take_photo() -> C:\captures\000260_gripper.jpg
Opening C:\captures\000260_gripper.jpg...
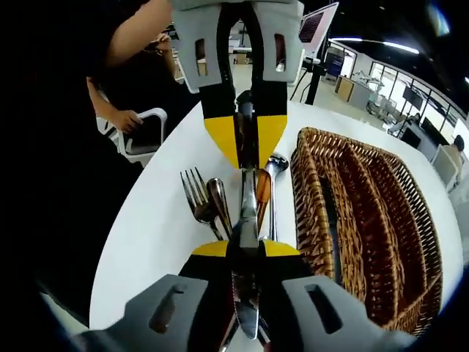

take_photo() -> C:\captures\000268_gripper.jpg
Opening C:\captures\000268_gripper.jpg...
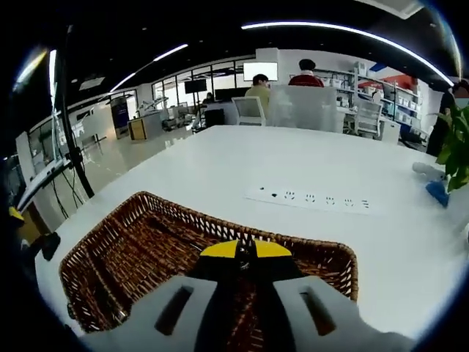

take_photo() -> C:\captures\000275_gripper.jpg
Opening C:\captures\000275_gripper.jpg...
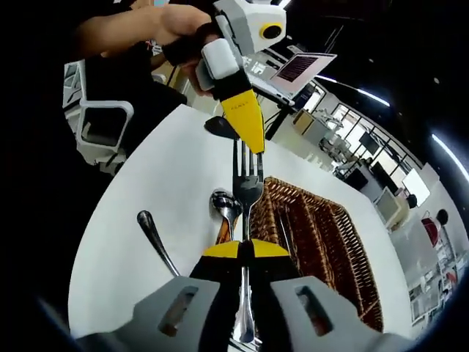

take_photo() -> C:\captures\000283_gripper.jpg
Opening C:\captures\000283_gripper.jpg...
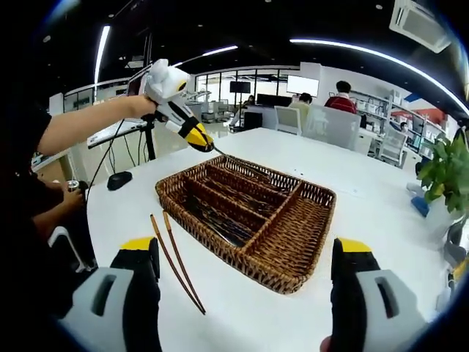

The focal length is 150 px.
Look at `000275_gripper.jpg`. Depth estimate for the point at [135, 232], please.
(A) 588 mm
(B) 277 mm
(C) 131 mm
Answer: C
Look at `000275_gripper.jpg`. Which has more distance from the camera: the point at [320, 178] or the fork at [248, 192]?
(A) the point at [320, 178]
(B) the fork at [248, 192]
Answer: A
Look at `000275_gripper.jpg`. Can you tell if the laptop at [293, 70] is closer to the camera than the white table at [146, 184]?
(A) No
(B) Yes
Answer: A
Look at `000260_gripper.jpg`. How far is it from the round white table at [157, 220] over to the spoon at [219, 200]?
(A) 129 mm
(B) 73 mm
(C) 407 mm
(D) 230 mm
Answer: B
